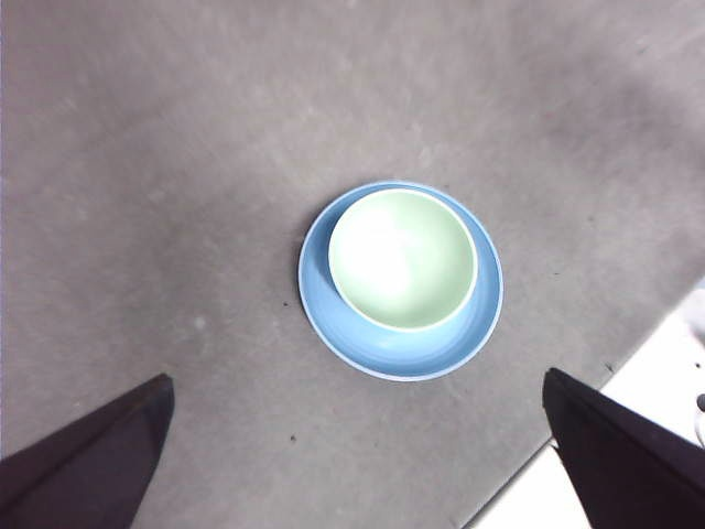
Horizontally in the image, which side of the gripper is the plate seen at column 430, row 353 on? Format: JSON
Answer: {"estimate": "right"}
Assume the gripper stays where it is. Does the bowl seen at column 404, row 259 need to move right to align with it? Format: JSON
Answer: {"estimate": false}
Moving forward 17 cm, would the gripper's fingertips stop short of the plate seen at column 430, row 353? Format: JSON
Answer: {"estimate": true}
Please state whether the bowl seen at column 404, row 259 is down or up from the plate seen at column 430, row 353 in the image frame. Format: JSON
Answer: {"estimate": "up"}
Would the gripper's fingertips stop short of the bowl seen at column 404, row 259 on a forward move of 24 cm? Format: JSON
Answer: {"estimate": true}
